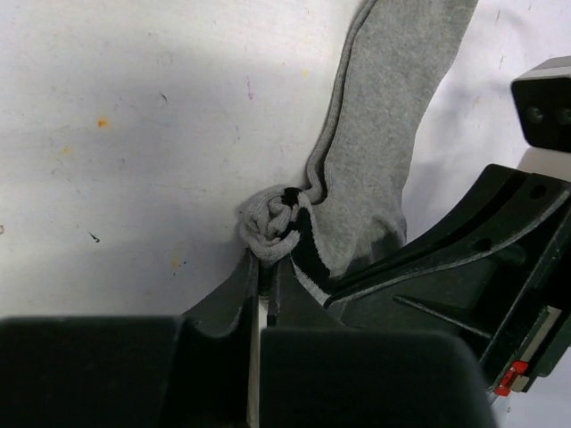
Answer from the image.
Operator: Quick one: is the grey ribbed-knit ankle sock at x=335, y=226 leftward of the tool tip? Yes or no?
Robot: no
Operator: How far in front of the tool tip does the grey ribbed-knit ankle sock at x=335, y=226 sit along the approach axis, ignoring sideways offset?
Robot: Something like 2.7cm.
